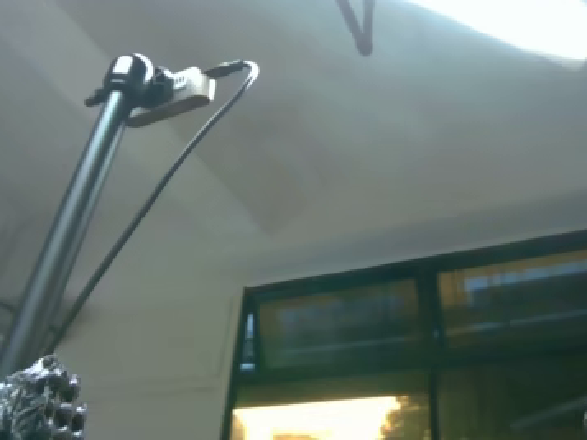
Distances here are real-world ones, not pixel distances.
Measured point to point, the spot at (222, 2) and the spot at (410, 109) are 3 ft apart.
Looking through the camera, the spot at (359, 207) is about 10 ft away.
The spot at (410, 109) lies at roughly 8 ft from the camera.
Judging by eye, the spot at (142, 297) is 14 ft from the camera.
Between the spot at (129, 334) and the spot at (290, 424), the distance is 5 ft.
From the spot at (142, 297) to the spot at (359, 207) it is 7 ft.
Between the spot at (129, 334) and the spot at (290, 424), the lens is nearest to the spot at (290, 424).
